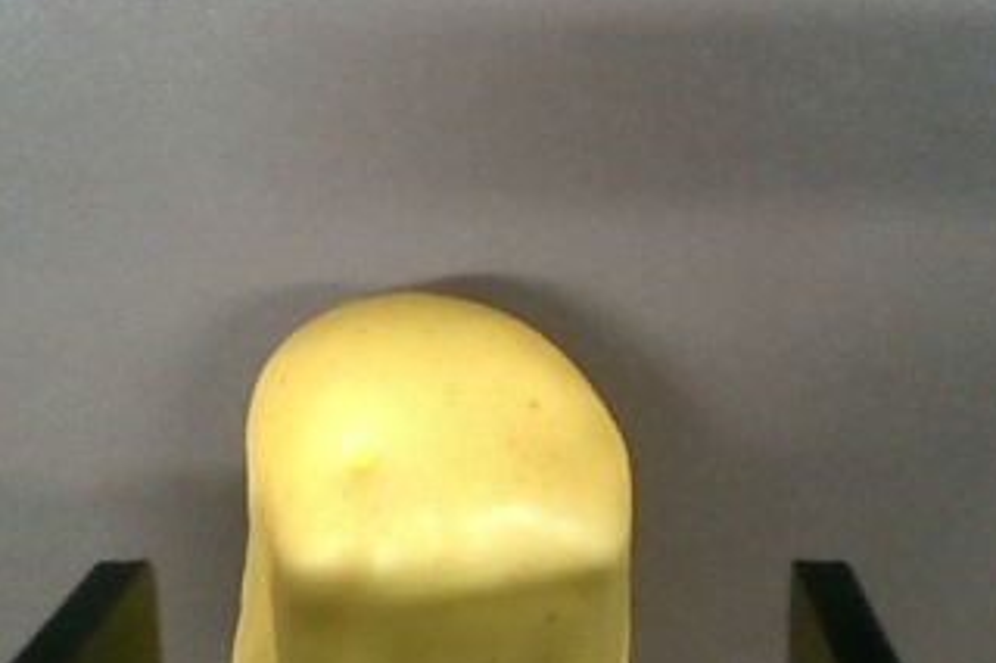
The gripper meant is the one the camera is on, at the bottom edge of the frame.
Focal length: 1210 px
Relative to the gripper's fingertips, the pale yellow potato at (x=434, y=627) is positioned 0.00 m left, 0.01 m up and 0.01 m back.
